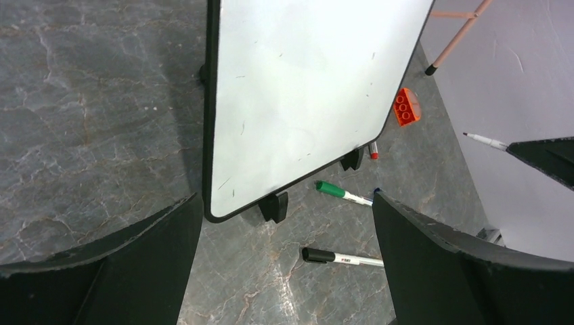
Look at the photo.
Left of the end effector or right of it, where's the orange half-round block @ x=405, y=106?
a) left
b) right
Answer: b
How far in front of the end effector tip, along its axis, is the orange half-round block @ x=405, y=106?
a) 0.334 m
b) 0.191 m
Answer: a
